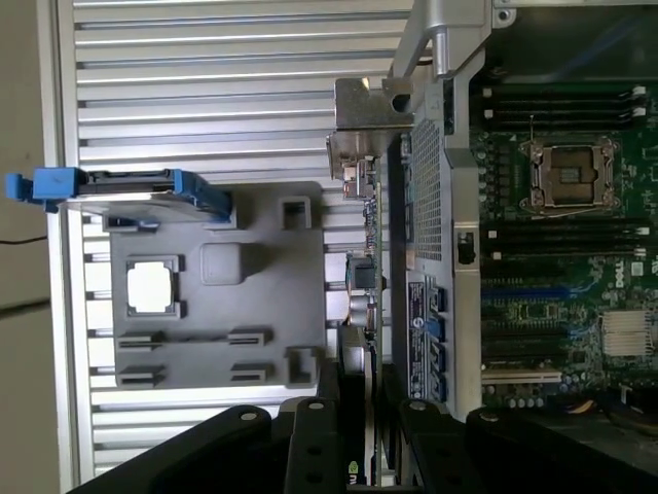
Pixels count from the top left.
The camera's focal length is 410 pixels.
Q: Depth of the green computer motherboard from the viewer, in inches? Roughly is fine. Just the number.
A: 16
